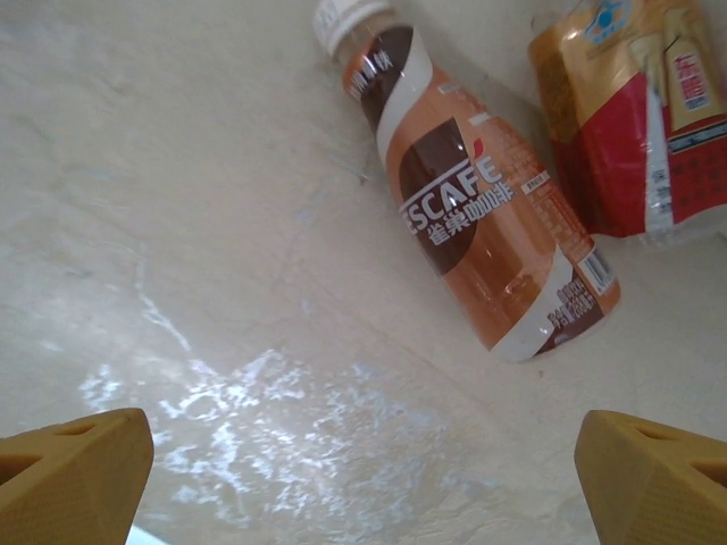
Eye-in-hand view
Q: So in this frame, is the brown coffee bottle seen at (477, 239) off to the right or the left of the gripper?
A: right
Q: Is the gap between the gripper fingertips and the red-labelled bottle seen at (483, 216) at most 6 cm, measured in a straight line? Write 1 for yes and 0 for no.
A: 0
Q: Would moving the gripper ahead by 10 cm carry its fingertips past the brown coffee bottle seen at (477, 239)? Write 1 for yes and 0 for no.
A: 1
